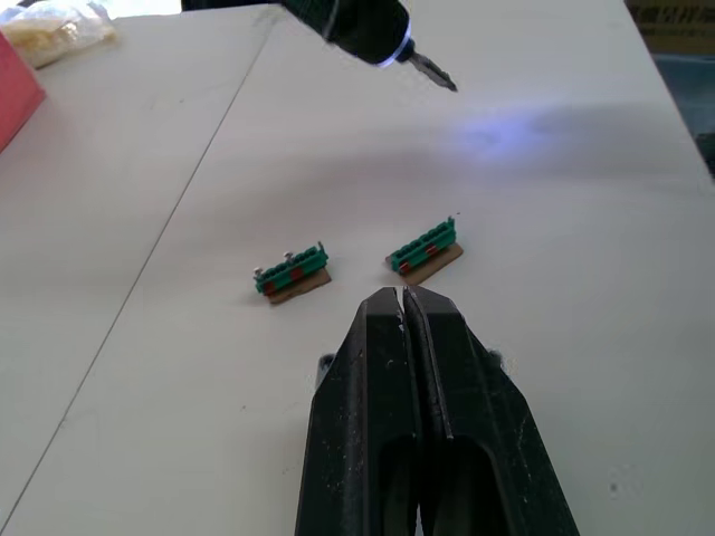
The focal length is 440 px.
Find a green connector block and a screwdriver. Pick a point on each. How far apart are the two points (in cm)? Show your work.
Green connector block: at (410, 256), depth ~ 27.2 cm
Screwdriver: at (371, 28), depth ~ 25.7 cm
Difference in the image plane ~ 13.5 cm
Depth difference = 27.2 - 25.7 = 1.5 cm
Total distance = sqrt(difference in the image plane**2 + depth difference**2) = sqrt(13.5**2 + 1.5**2) = 13.6 cm
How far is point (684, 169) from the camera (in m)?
0.306
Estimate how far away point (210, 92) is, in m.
0.460
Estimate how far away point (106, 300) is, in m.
0.304
